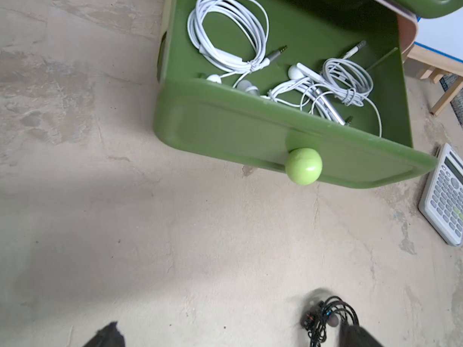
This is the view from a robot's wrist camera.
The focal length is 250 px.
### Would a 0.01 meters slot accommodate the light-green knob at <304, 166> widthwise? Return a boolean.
False

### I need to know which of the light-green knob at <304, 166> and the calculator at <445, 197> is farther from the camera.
The calculator, I'd say.

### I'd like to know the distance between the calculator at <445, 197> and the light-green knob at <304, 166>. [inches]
approx 14.2 inches

